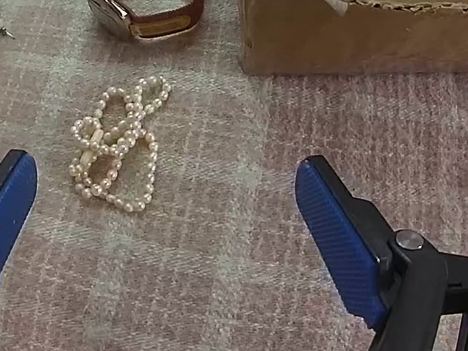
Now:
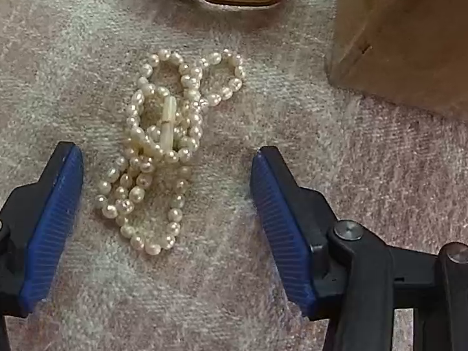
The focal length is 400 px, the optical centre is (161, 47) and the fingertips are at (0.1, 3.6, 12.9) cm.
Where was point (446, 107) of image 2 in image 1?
[344, 68]
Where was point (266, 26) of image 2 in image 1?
[190, 44]
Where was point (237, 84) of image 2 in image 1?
[164, 95]
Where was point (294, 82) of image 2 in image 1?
[217, 78]
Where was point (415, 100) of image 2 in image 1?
[313, 69]
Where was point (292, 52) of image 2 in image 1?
[213, 57]
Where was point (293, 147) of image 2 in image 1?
[227, 123]
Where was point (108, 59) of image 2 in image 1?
[82, 96]
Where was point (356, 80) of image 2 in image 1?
[262, 67]
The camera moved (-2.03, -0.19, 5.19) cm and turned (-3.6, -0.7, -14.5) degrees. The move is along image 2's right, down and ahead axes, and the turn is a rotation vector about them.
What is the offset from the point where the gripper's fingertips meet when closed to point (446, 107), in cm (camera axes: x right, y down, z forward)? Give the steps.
Match in image 1: (344, 68)
Lens distortion: too large to triangulate
Estimated depth ≈ 11.1 cm
Right of the camera ≈ 9.8 cm
Down from the camera ≈ 2.1 cm
From the fingertips = (right, down, depth) - fingertips = (9.8, 2.1, 11.1) - (0.1, 3.6, 12.9) = (9.7, -1.5, -1.8) cm
Between the fingers? no
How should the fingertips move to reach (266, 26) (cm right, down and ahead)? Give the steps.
Match in image 1: (190, 44)
Lens distortion: small
Corrected for the turn = (190, 44) rotated by (3.6, 0.7, 14.5) degrees = (198, 27)
Disparity in x = 198 - 266 = -68 px
Pixels from centre = 198 - 161 = 37 px
Depth = (focal length * move right - pixels from centre * move ahead) / disparity = (400 * (-2.03) - 37 * 5.19) / (-68) = (-812 - 192.03) / (-68) = -1004.03 / (-68) = 14.8 cm
Right of the camera = (x - centre x) * depth / focal length = (266 - 161) * 14.8 / 400 = 3.9 cm
Down from the camera = (y - centre y) * depth / focal length = (26 - 47) * 14.8 / 400 = -0.8 cm
From the fingertips = (right, down, depth) - fingertips = (3.9, -0.8, 14.8) - (0.1, 3.6, 12.9) = (3.8, -4.4, 1.9) cm
Between the fingers? no
